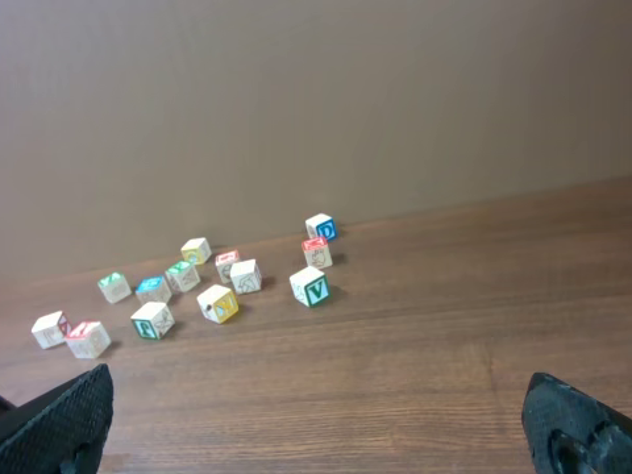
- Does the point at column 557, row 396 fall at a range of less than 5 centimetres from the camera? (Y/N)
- N
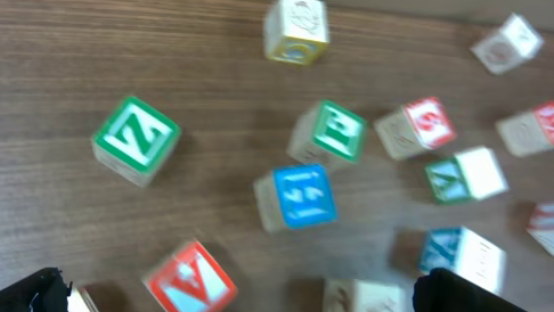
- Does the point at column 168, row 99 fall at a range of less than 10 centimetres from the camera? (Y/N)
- N
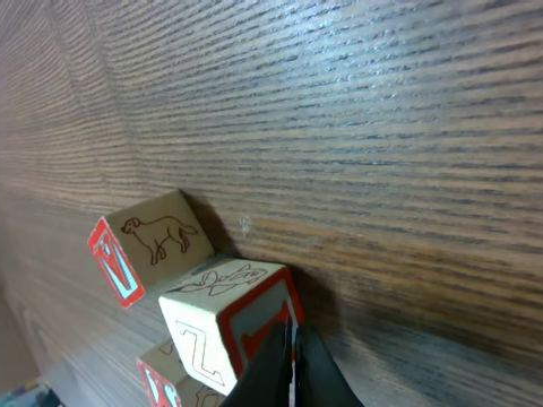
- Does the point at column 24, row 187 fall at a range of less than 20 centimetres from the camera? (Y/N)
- N
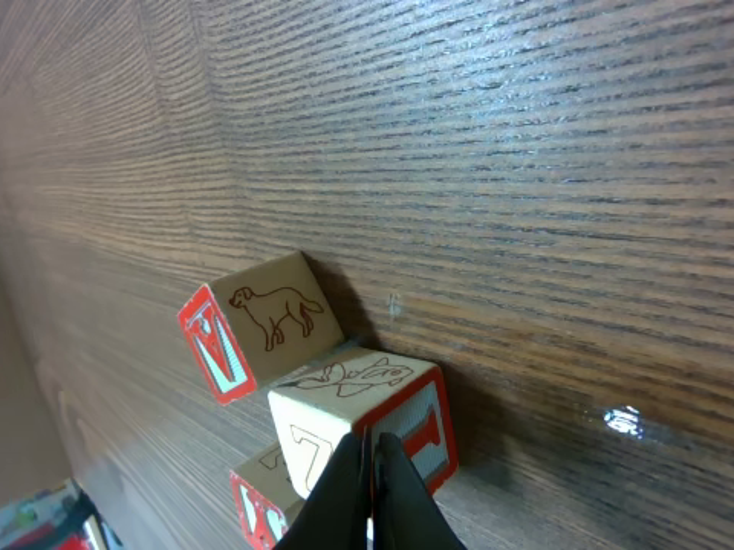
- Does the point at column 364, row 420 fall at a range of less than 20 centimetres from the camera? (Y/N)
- Y
